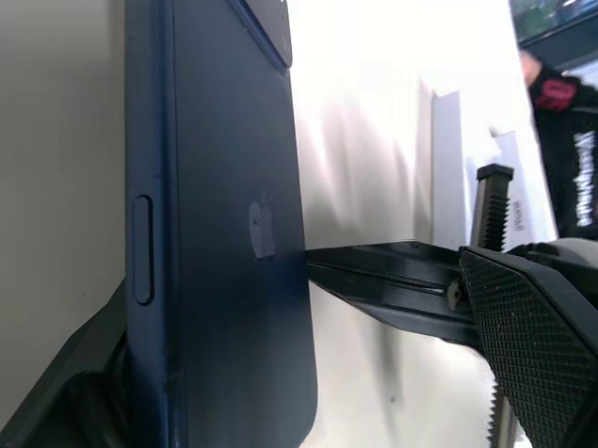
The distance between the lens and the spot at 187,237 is 6.5 cm.
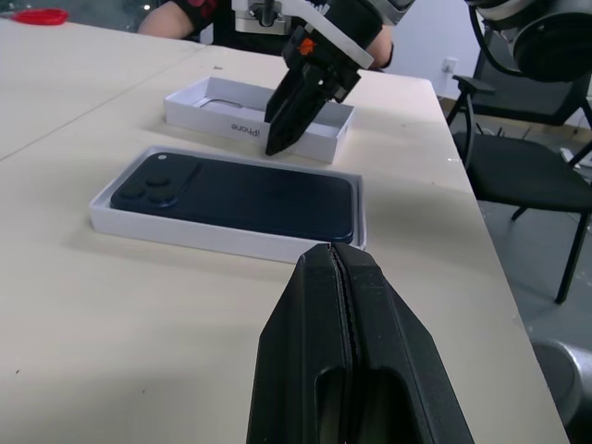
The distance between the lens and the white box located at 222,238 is 21.8 cm.
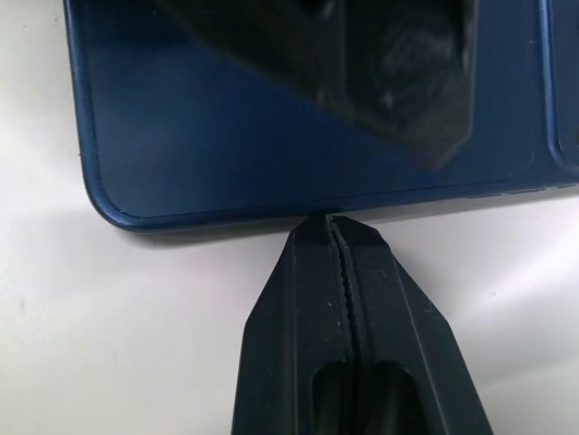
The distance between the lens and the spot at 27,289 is 9.2 cm.
